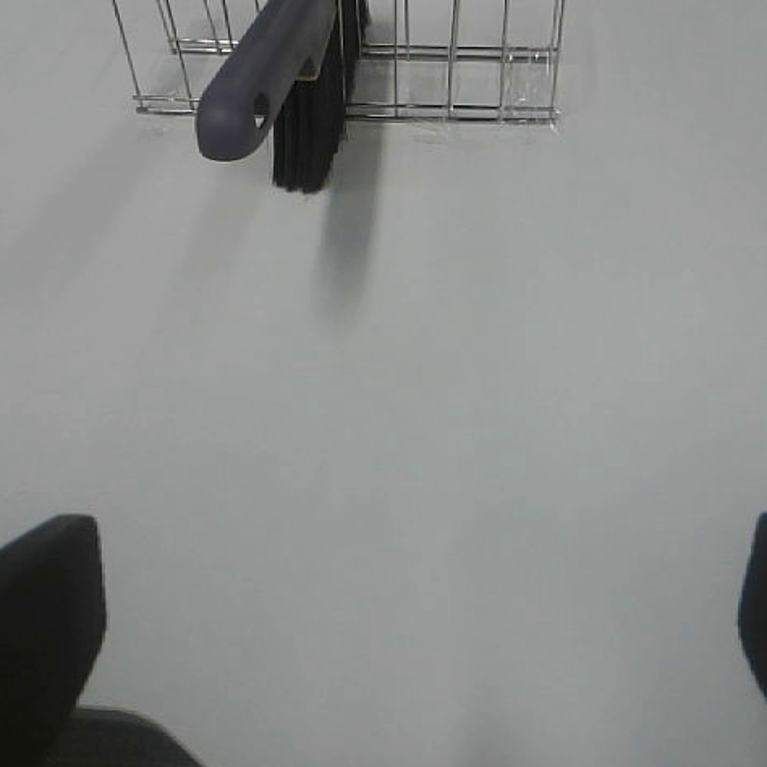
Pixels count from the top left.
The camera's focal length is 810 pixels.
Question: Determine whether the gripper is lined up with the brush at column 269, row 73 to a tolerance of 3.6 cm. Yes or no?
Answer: No

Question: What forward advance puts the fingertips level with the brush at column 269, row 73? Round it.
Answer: 29 cm

